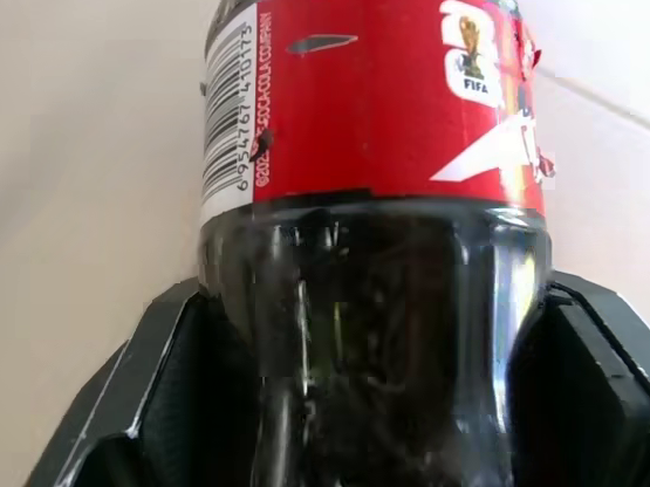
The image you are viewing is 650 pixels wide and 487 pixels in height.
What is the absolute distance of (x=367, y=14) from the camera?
6.9 centimetres

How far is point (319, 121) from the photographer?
66mm

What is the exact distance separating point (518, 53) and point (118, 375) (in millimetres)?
82

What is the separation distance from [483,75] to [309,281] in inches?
1.64

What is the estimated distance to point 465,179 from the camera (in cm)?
6.5

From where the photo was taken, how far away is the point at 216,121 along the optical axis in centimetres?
7.8

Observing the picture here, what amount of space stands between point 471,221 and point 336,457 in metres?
0.036

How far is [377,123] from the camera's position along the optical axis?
0.065 metres

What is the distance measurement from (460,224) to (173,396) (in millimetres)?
46

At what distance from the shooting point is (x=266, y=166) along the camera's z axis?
0.222ft

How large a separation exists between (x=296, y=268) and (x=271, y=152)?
18 mm

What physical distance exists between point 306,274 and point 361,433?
2.2 cm

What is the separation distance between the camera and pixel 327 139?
0.214ft

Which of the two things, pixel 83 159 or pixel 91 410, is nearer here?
pixel 91 410

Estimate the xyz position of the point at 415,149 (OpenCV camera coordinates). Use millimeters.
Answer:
(12, -13, 64)

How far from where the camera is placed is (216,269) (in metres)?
0.070

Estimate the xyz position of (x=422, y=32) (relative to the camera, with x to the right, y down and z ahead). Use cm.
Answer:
(1.4, -3.1, 6.9)

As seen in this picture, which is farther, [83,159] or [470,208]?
[83,159]

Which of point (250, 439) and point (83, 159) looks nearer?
point (250, 439)

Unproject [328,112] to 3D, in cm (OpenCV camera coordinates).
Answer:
(0.1, -1.9, 6.6)

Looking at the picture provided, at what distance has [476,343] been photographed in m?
0.061
